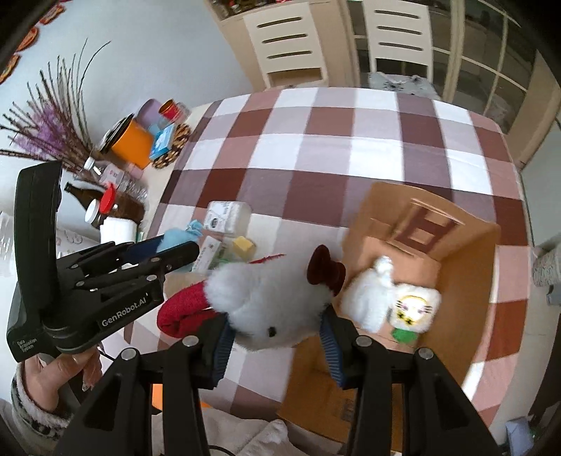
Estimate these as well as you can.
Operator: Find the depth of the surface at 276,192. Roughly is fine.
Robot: 37 cm.
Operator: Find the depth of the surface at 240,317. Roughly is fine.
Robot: 10 cm.
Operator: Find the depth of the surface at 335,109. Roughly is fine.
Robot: 39 cm.
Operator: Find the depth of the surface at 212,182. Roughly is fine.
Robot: 43 cm.
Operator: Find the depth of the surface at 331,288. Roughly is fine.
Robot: 11 cm.
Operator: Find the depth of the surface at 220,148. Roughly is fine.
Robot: 45 cm.
